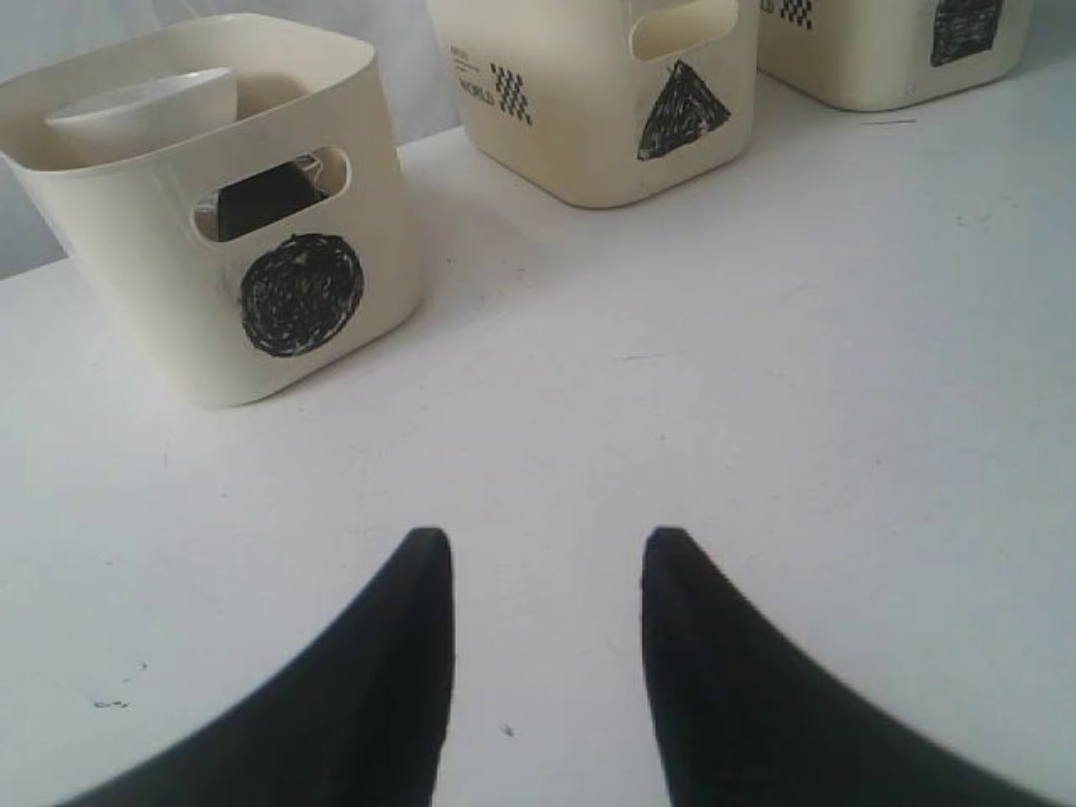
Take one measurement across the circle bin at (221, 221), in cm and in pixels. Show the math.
Physical size ≈ 15.7 cm
Edge pixels: (73, 258), (396, 153)
Apparent size = √((396 - 73)² + (258 - 153)²) = 340 px
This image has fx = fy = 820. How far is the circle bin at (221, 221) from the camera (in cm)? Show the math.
Distance from the camera = focal length × physical size / apparent size = 820 × 15.7 / 340 = 37.9 cm
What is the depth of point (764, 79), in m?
0.690
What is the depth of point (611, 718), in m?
0.263
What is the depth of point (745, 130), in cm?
54.5
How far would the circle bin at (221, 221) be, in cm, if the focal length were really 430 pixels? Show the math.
Distance from the camera = focal length × physical size / apparent size = 430 × 15.7 / 340 = 19.9 cm
